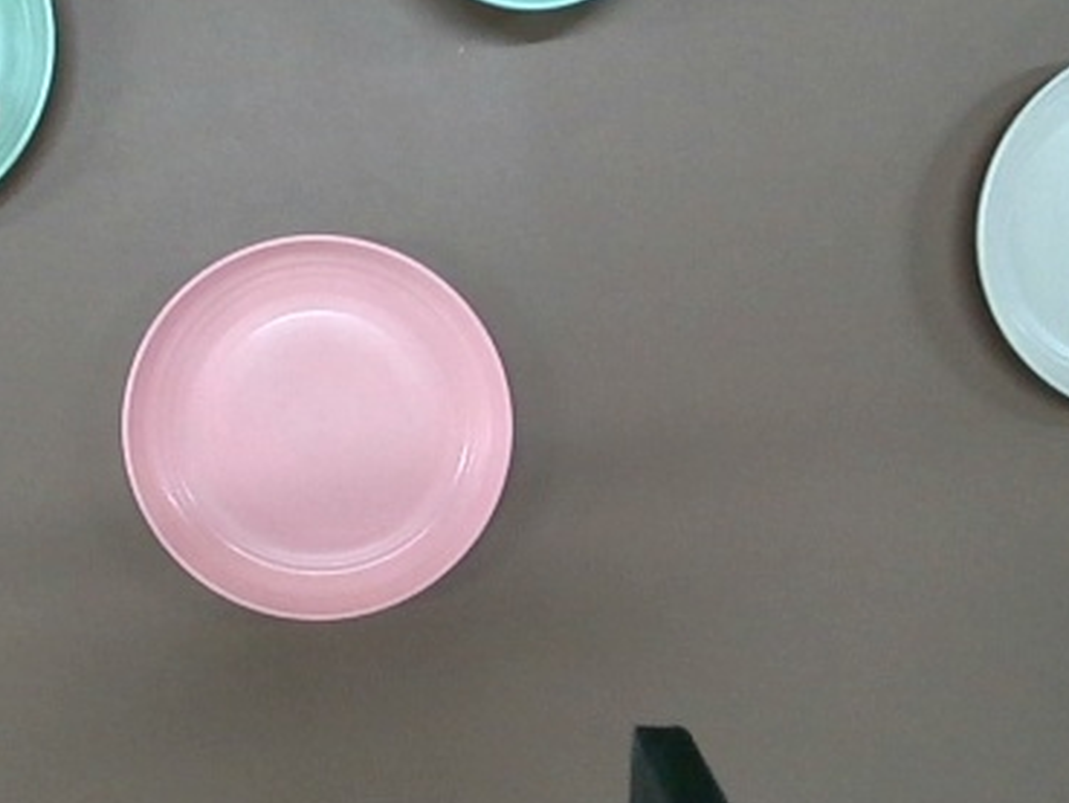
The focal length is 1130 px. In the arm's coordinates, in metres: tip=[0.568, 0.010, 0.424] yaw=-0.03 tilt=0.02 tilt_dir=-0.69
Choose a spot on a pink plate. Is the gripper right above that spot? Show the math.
Pink plate: at (317, 418)
Going straight down, the gripper lands at: (344, 369)
Gap right in the image ≈ -0.014 m
Gap up in the image ≈ -0.025 m
Image right, in the arm's axes = (cos(yaw), sin(yaw)) = (cos(-0.03), sin(-0.03)) = (1.000, -0.030)
Image up, in the arm's axes = (-sin(yaw), cos(yaw)) = (0.030, 1.000)
Move = gap right × image right + gap up × image up = -0.014 × (1.000, -0.030) + (-0.025) × (0.030, 1.000) = (-0.015, -0.025) m
Target = tip + move = (0.568, 0.010) + (-0.015, -0.025) = (0.553, -0.015) m
Distance to move = √((-0.015)² + (-0.025)²) = 0.029 m
Lined up (within 0.02 m)? 0.029 ≥ 0.02, so no
